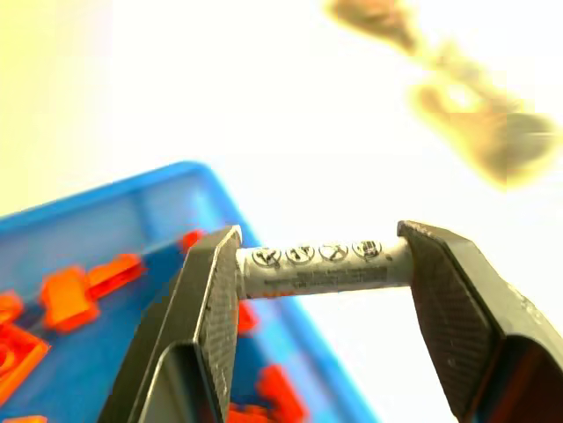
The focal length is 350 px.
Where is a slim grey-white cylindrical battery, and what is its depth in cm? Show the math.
Location: (364, 264)
Opposite edges: (240, 274), (411, 262)
Apparent size = sqrt((411 - 240)**2 + (274 - 262)**2) = 171 px
Actual size ~ 4.5 cm
Distance from the camera = focal length * actual size / apparent size = 350 * 4.5 / 171 = 9.2 cm
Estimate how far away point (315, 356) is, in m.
0.158
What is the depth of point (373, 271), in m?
0.090
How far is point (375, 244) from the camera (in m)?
0.093
